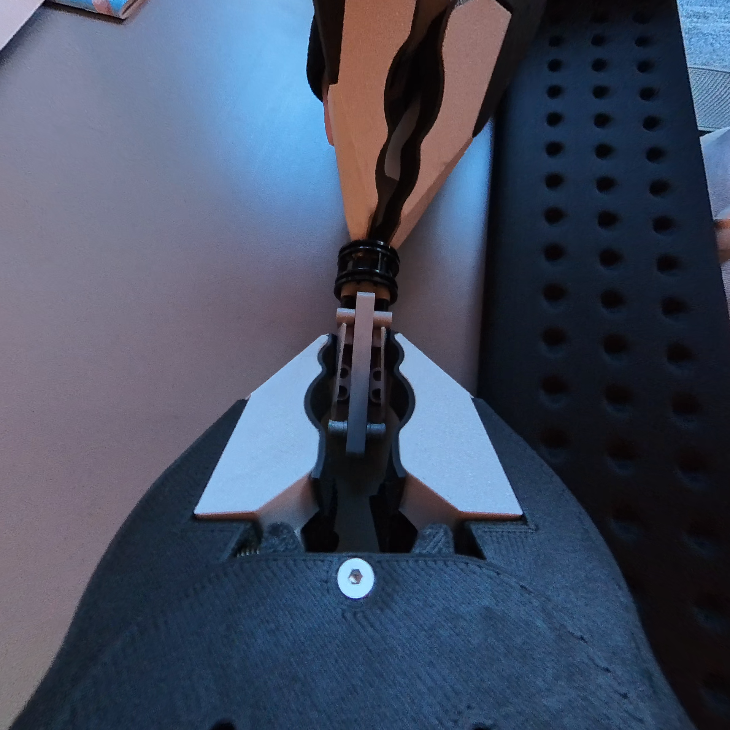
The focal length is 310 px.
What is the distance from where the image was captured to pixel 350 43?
0.109 m

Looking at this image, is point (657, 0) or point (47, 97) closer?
point (657, 0)

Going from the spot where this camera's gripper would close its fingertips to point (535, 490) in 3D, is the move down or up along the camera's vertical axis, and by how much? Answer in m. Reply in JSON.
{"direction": "down", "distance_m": 0.042}

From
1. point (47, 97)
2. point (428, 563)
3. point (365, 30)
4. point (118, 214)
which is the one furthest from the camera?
point (47, 97)

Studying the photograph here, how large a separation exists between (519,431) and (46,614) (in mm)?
208

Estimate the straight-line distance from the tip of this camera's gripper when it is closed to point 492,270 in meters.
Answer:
0.073

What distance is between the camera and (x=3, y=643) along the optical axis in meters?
0.124

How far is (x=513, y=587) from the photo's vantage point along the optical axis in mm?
49

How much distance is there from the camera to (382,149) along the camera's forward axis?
124 mm

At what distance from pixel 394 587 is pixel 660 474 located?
12.3 cm

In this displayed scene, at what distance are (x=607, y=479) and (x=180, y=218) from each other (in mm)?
248

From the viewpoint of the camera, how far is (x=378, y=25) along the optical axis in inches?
4.28

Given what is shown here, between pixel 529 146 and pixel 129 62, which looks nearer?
pixel 529 146

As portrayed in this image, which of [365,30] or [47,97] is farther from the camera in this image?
[47,97]

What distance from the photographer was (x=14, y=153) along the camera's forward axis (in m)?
0.201

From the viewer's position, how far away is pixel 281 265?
171 mm

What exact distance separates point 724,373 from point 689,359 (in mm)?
13

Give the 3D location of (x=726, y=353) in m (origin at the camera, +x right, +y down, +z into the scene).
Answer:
(0.147, -0.005, 0.125)

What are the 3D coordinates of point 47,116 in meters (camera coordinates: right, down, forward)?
(-0.217, -0.170, 0.210)

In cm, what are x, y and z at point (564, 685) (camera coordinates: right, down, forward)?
(2.6, 4.2, 4.0)

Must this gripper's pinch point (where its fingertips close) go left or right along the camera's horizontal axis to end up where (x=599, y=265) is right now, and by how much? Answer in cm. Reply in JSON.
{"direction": "right", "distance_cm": 10.7}

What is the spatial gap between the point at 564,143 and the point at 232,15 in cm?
26.6

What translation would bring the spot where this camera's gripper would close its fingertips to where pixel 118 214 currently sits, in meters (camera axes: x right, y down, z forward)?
(-0.147, -0.076, 0.031)

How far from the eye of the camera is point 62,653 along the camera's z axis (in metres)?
0.046

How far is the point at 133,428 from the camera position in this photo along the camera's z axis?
0.147m

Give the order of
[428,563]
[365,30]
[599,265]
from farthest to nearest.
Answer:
1. [599,265]
2. [365,30]
3. [428,563]

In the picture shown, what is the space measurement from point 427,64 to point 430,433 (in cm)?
14.7
